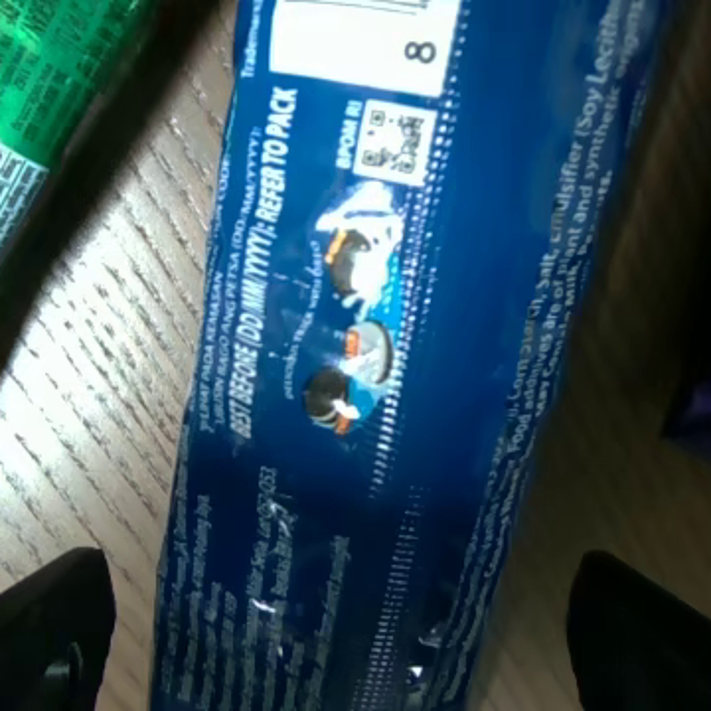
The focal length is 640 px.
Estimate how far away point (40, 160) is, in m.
0.080
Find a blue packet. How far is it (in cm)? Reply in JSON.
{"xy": [437, 115], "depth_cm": 6.1}
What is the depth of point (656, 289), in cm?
10.0
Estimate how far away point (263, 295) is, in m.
0.068
